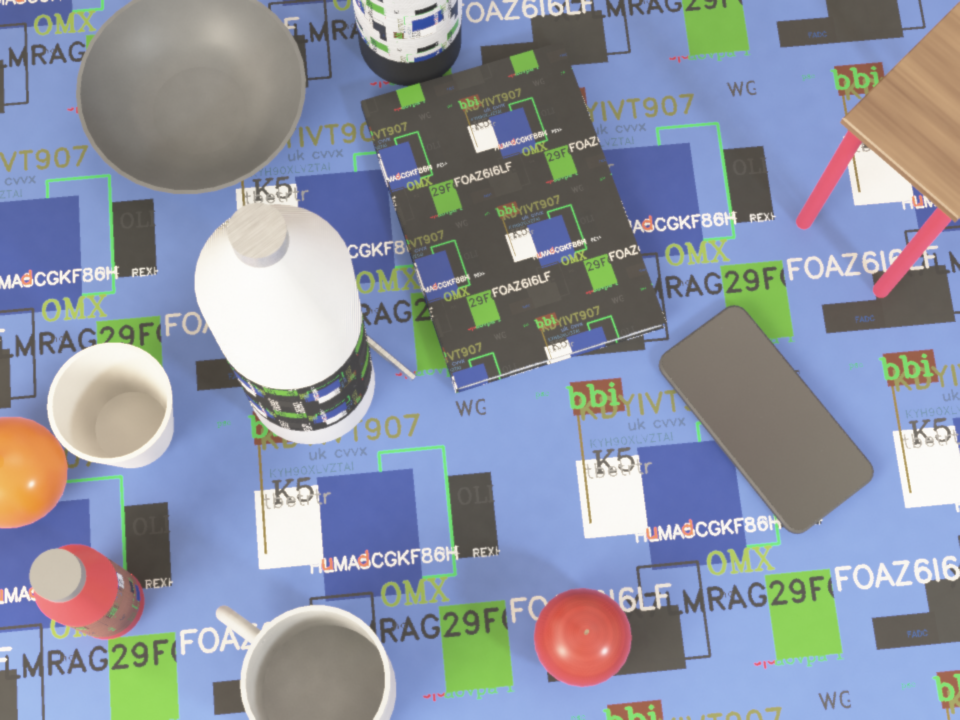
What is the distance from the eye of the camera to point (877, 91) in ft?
3.17

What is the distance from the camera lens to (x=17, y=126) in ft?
3.81

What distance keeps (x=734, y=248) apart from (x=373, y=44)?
0.965 feet

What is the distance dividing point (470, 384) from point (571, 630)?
193 mm

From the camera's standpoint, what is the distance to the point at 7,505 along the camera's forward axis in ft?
3.38

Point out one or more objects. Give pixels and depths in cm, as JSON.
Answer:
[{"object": "book", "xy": [511, 217], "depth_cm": 113.3}, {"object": "mug", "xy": [313, 667], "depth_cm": 105.9}]

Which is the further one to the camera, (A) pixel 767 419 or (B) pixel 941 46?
(A) pixel 767 419

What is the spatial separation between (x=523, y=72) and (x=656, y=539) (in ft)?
1.15

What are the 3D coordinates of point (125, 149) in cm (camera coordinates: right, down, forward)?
(-25.2, -14.9, 113.8)

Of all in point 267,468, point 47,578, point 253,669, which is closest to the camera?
point 47,578

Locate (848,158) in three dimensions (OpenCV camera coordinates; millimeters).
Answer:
(235, -128, 1020)

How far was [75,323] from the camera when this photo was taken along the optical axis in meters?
1.12

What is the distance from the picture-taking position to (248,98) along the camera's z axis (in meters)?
1.17

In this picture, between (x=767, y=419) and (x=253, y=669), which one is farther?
(x=767, y=419)

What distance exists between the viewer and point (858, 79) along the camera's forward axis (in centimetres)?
117.9

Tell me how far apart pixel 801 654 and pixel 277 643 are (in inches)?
13.69

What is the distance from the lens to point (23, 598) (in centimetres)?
107.3

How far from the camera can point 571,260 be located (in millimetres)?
1125
